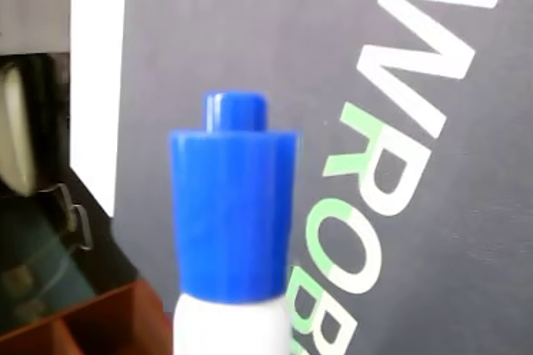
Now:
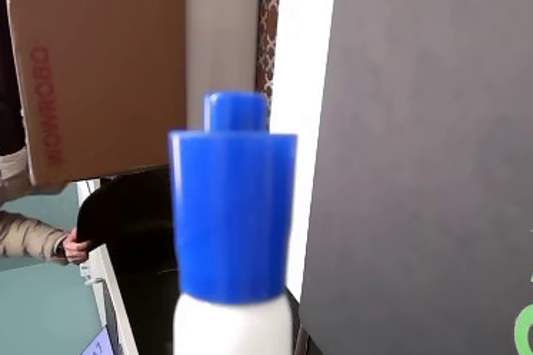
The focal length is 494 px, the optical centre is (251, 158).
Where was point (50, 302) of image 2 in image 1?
out of view
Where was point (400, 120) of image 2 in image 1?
[205, 3]
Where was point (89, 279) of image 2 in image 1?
out of view
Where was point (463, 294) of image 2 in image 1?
hidden
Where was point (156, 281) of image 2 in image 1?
out of view
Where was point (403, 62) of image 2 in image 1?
out of view
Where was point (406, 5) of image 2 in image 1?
out of view
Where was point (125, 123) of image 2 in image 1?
out of view
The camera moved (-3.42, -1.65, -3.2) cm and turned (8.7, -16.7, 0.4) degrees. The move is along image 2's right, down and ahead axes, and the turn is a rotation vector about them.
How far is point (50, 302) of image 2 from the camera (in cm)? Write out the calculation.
Same point in image 1: out of view, so can't triangulate
Depth by eye ~ 231.1 cm
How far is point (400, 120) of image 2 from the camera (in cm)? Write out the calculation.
Same point in image 1: (205, 3)
Lens distortion: small
With the camera's turn undone = (205, 3) rotated by (-8.7, 16.7, -0.4) degrees = (349, 81)
Shift in x = 349 - 400 = -51 px
Pixels from centre = 349 - 251 = 98 px
Depth = (focal length * move right - pixels from centre * move ahead) / shift = (494 * (-3.42) - 98 * (-3.2)) / (-51) = (-1689.48 - (-313.6)) / (-51) = -1375.88 / (-51) = 27.0 cm
